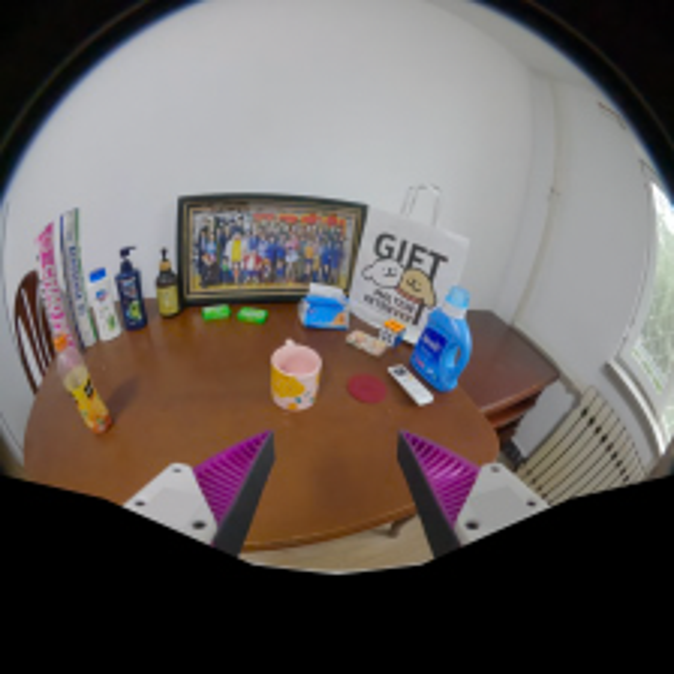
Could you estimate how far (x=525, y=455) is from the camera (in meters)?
1.191

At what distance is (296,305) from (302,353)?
0.379 m

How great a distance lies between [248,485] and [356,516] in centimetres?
33.3

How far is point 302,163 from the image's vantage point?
0.720 meters

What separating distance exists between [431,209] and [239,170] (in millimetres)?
764

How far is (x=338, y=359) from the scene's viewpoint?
26.25 inches

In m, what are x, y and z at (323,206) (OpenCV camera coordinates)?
(-0.049, -0.420, 0.781)

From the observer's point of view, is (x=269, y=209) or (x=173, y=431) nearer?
(x=173, y=431)

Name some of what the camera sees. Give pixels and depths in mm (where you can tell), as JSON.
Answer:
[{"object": "light blue box", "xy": [323, 308], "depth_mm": 757}, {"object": "white gift bag", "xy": [404, 272], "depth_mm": 715}, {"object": "radiator", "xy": [588, 446]}, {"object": "remote", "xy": [410, 386], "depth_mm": 595}, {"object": "dark blue pump bottle", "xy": [130, 290], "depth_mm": 536}, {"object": "blue jug-like container", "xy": [446, 347], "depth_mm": 583}]

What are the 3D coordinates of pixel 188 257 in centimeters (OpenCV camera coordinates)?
(-46.4, -24.1, 68.9)

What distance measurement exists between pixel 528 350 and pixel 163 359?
1.491 m

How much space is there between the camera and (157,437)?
0.369 m

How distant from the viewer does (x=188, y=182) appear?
61.0 centimetres

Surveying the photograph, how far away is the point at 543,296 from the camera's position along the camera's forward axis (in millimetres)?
1112

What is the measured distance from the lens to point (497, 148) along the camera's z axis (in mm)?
859

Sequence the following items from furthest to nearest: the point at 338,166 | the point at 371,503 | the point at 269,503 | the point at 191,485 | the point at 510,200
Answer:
the point at 510,200
the point at 338,166
the point at 371,503
the point at 269,503
the point at 191,485

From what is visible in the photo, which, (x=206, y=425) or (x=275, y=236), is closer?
(x=206, y=425)

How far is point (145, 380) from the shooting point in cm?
46.9
